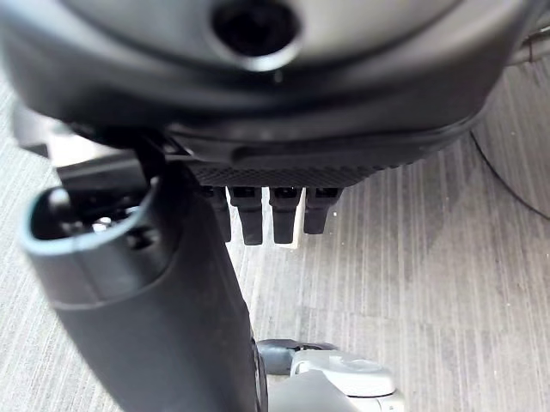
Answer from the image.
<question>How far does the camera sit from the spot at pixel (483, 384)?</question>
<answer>53.9 cm</answer>
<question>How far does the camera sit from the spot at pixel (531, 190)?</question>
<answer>64.4 cm</answer>
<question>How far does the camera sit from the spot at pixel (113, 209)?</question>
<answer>5.2 cm</answer>
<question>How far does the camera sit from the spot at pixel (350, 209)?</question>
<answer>67.0 cm</answer>
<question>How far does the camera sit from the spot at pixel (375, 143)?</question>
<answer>6.2 cm</answer>
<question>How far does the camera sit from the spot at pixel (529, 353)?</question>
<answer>54.6 cm</answer>
